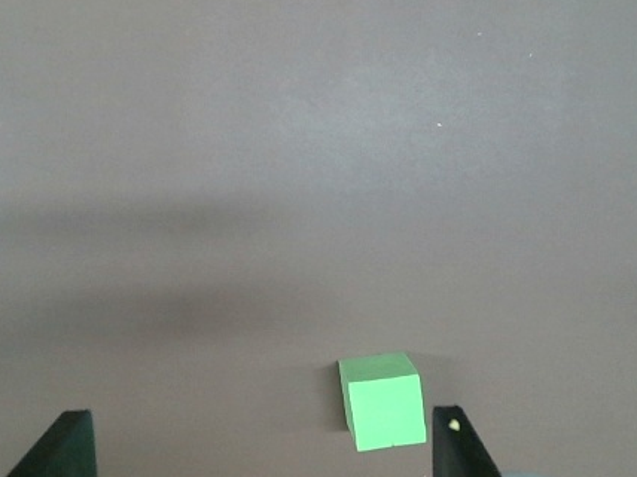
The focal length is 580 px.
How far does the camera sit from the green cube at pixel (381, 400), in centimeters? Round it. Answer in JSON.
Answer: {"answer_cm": 47}
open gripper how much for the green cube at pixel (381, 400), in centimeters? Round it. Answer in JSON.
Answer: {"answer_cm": 7}
